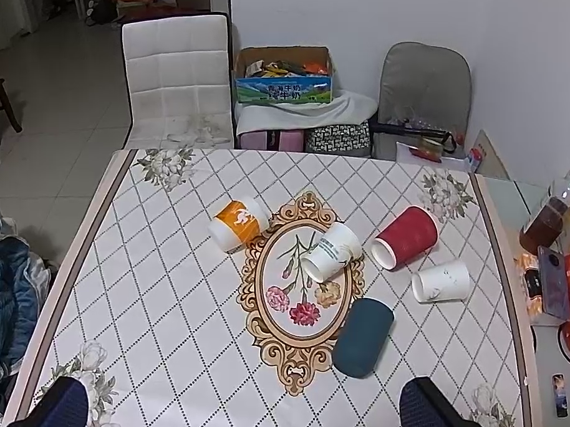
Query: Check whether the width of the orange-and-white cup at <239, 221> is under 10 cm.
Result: yes
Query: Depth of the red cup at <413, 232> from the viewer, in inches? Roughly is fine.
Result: 24 in
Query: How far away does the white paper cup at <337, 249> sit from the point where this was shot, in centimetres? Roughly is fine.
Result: 60 cm
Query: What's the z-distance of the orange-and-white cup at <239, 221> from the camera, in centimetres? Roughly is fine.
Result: 63 cm
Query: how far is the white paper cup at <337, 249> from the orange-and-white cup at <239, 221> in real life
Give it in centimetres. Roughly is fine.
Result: 17 cm
